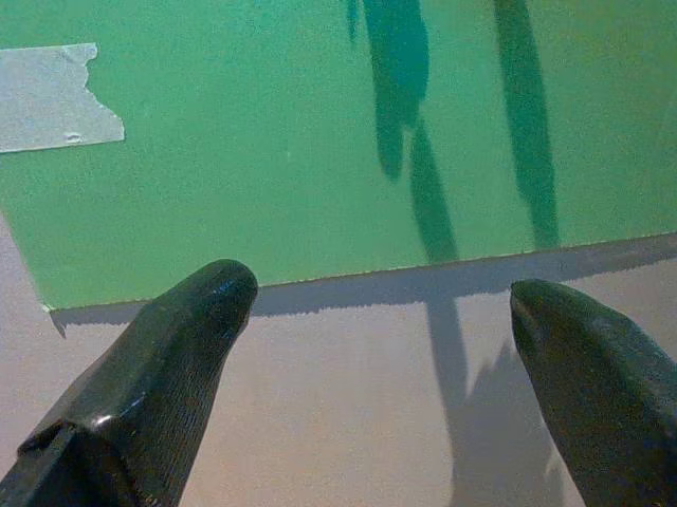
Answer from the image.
How long would a straight line from the point at (x=442, y=111) to the point at (x=568, y=89) be in centimetres? A rough figure will do. Format: JSON Answer: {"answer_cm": 8}
Identify whichever of the point at (x=471, y=371) and the point at (x=146, y=119) lies farther from the camera. Format: JSON Answer: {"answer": "point at (x=471, y=371)"}
Can you tell how far the point at (x=408, y=335) is from the camera in centimetres? A rough figure will do. Format: JSON Answer: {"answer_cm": 32}
